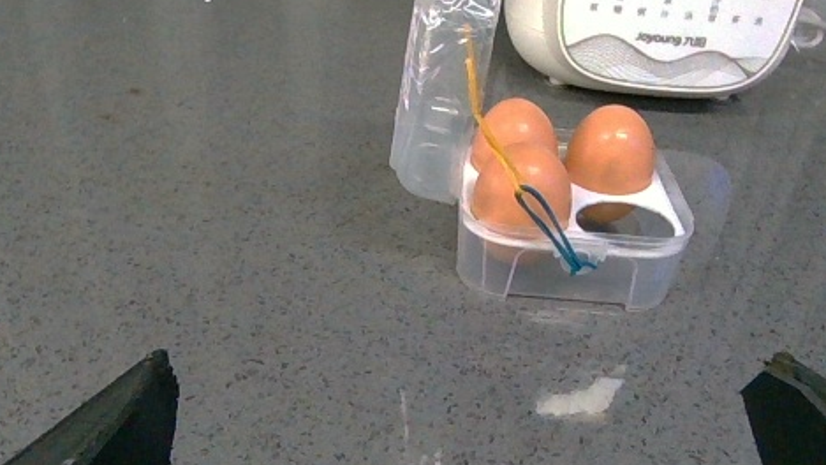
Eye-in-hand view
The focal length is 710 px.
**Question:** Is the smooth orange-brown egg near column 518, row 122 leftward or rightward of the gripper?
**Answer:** Right.

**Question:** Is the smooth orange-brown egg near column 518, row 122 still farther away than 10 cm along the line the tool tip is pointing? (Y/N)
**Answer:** Y.

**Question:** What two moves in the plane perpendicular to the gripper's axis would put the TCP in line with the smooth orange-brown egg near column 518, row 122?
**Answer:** 4.6 cm right / 4.8 cm down.

